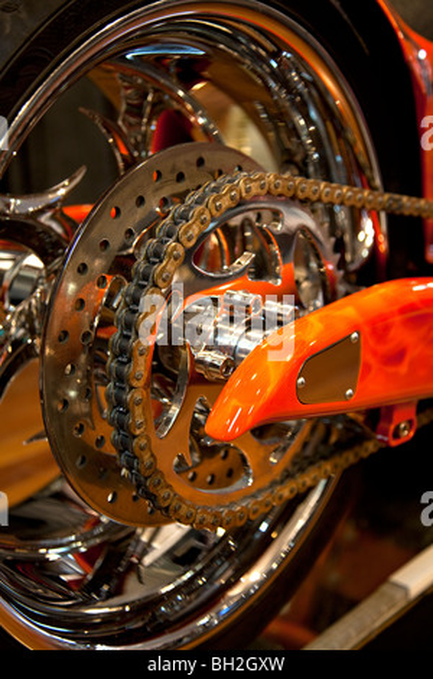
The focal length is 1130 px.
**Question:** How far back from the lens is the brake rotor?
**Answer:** 33.9 inches

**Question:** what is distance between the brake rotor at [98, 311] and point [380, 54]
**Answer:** 13.8 inches

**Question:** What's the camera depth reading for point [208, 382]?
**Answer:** 34.1 inches

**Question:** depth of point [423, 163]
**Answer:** 40.2 inches

